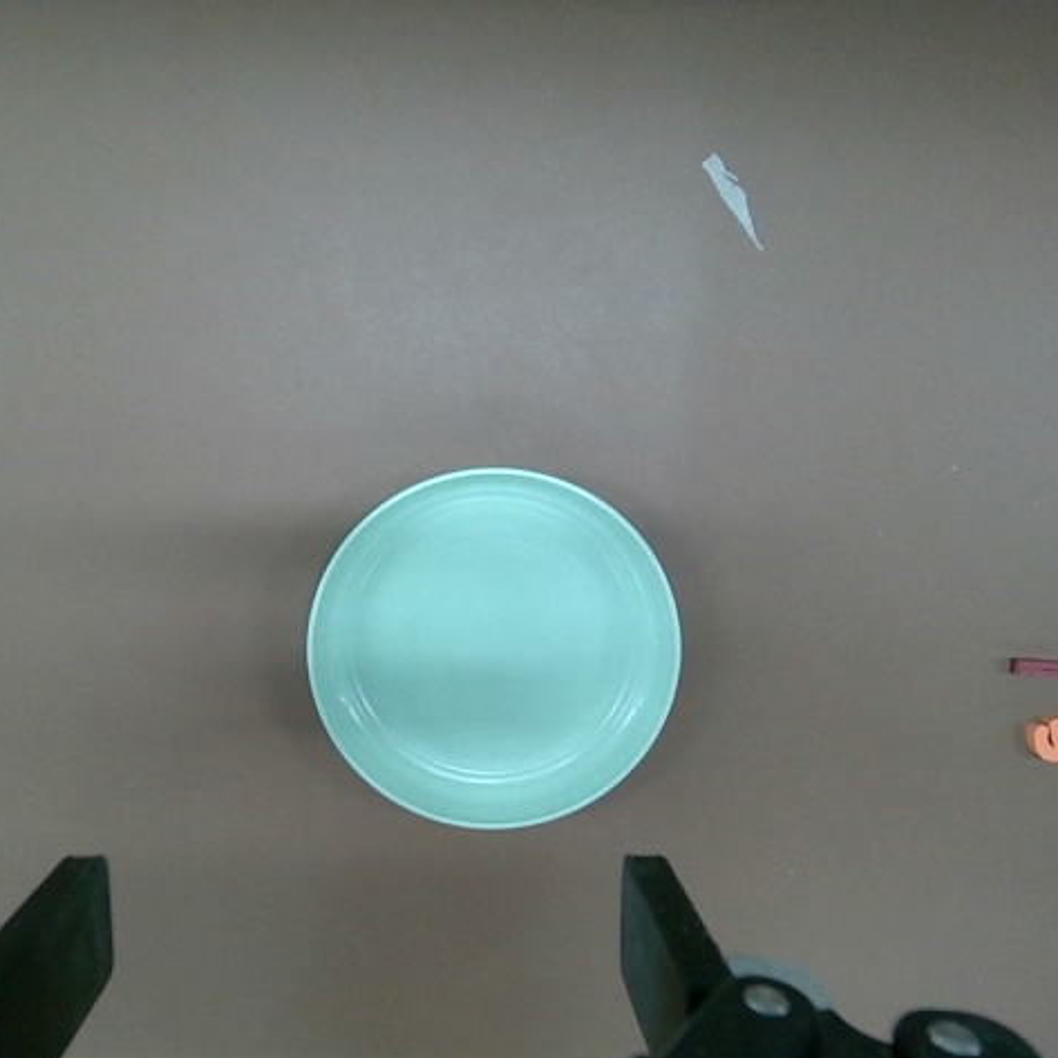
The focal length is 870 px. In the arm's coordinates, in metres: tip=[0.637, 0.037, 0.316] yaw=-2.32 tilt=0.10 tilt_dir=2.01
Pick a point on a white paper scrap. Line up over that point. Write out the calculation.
White paper scrap: at (734, 200)
Going straight down, the gripper lands at: (425, 556)
Gap right in the picture ≈ 0.162 m
Gap up in the picture ≈ 0.183 m
Picture right, in the arm's axes = (cos(yaw), sin(yaw)) = (cos(-2.32), sin(-2.32)) = (-0.681, -0.732)
Picture up, in the arm's axes = (-sin(yaw), cos(yaw)) = (0.732, -0.681)
Move = gap right × picture right + gap up × picture up = 0.162 × (-0.681, -0.732) + 0.183 × (0.732, -0.681) = (0.024, -0.243) m
New position = tip + move = (0.637, 0.037) + (0.024, -0.243) = (0.661, -0.206) m
Length of the move = √(0.024² + (-0.243)²) = 0.244 m
Lined up to begin with (within 0.02 m)? 0.244 ≥ 0.02, so no
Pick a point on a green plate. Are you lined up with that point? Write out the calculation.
Green plate: at (495, 649)
Going straight down, the gripper lands at: (425, 556)
Gap right in the picture ≈ 0.037 m
Gap up in the picture ≈ -0.053 m
Picture right, in the arm's axes = (cos(yaw), sin(yaw)) = (cos(-2.32), sin(-2.32)) = (-0.681, -0.732)
Picture up, in the arm's axes = (-sin(yaw), cos(yaw)) = (0.732, -0.681)
Move = gap right × picture right + gap up × picture up = 0.037 × (-0.681, -0.732) + (-0.053) × (0.732, -0.681) = (-0.064, 0.009) m
New position = tip + move = (0.637, 0.037) + (-0.064, 0.009) = (0.573, 0.046) m
Length of the move = √((-0.064)² + 0.009²) = 0.065 m
Lined up (within 0.02 m)? 0.065 ≥ 0.02, so no
